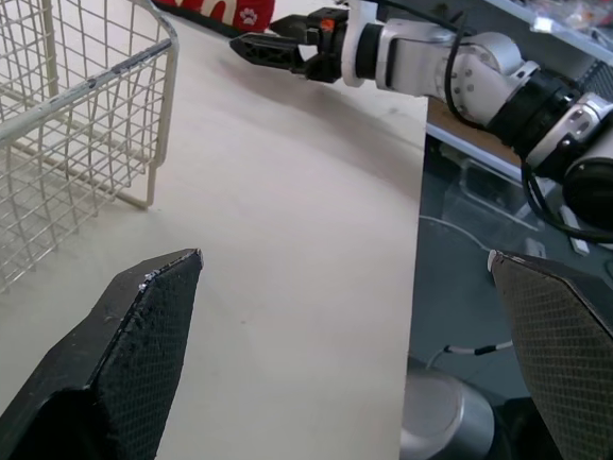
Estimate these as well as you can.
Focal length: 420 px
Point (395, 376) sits 9.4 in from the camera.
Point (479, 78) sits 13.2 in from the camera.
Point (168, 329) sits 3.1 in from the camera.
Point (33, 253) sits 8.4 in from the camera.
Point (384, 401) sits 8.9 in from the camera.
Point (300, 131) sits 14.6 in from the camera.
